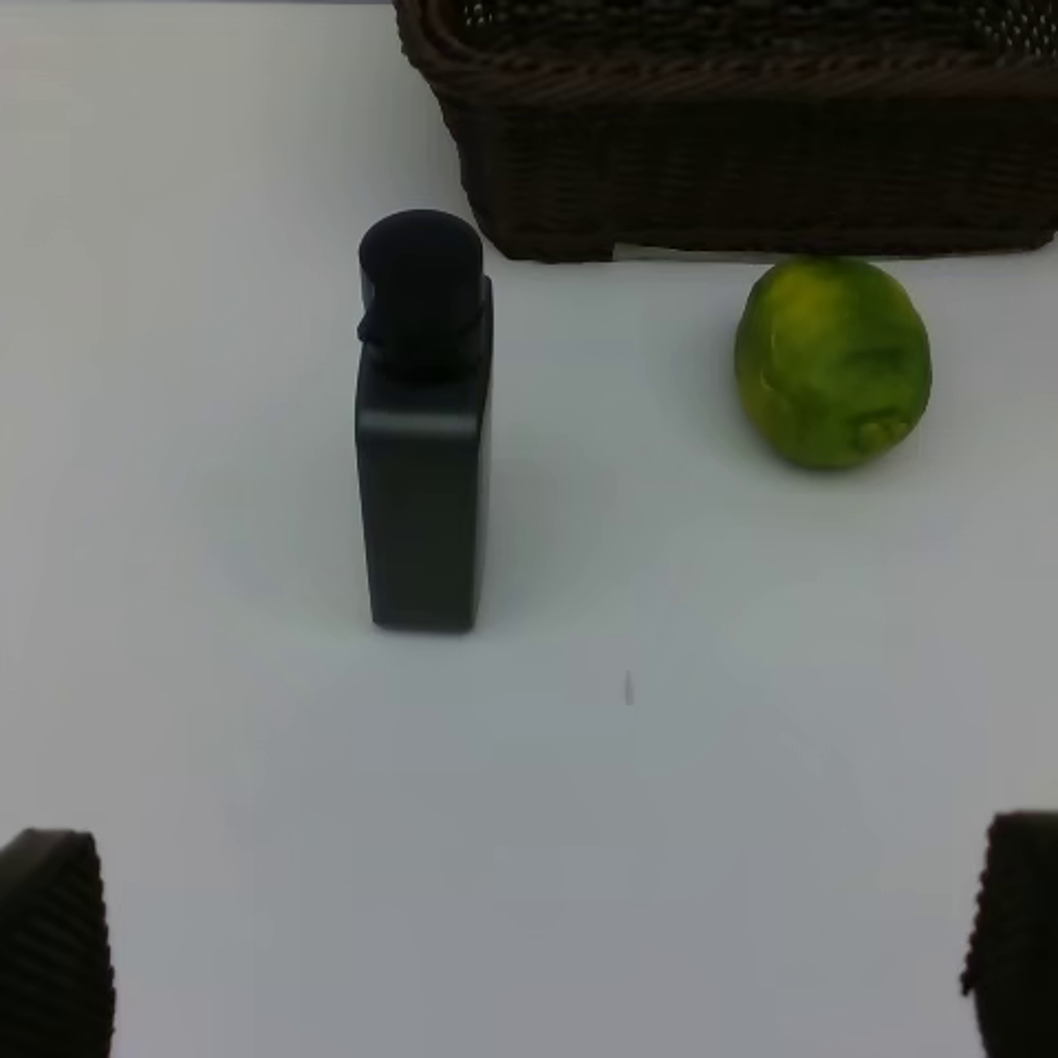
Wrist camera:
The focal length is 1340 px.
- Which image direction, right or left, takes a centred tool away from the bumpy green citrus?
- Left
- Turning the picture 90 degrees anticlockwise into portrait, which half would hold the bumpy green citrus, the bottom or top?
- Top
